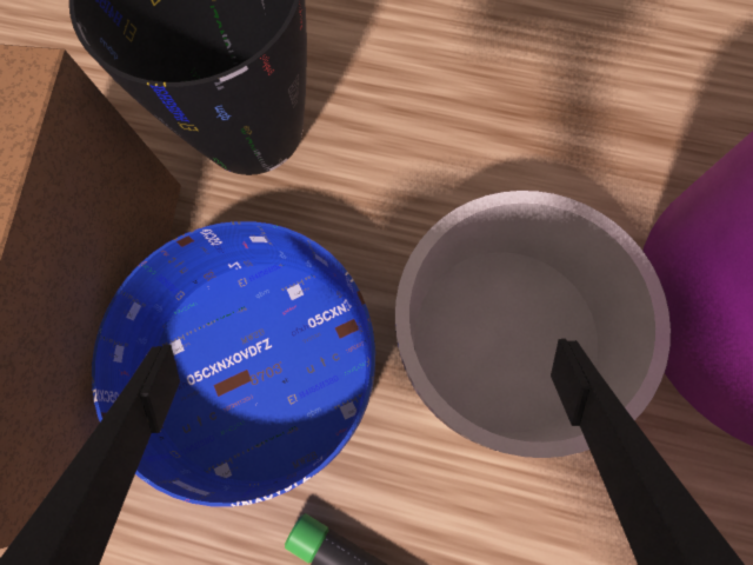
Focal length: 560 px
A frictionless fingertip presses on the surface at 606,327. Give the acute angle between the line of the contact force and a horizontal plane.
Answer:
7 degrees
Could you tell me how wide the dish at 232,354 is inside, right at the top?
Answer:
10.0 centimetres
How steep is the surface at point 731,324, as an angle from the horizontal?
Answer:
90 degrees
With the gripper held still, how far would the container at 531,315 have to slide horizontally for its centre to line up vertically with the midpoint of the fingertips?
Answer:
5.9 centimetres
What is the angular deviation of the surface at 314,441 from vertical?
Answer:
90 degrees
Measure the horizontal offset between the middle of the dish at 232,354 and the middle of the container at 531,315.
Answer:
10.6 centimetres
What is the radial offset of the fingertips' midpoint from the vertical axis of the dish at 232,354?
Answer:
5.2 centimetres
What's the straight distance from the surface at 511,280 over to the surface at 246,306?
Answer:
11.7 centimetres
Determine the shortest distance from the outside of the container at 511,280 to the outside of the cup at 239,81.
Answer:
7.4 centimetres
